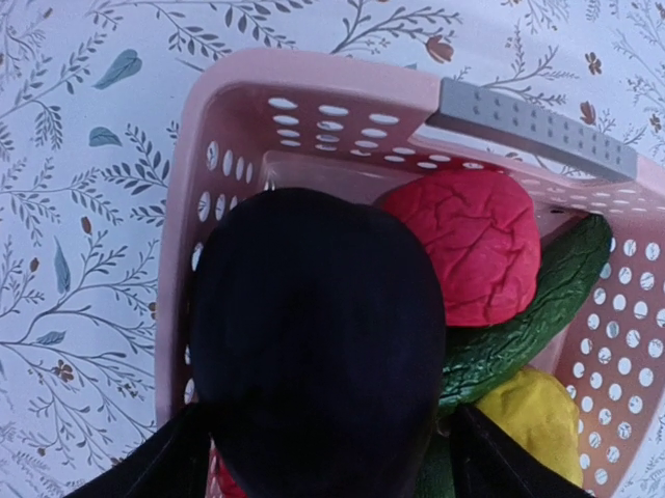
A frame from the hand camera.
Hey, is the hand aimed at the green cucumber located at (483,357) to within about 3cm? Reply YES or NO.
NO.
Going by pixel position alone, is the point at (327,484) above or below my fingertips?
Below.
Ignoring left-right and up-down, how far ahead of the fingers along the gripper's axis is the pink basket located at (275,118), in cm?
5.5cm.
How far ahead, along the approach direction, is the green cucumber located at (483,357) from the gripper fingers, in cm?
4.0cm.
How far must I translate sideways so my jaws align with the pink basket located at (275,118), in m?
Left 0.018m.
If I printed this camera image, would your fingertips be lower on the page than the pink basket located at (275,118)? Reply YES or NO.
YES.
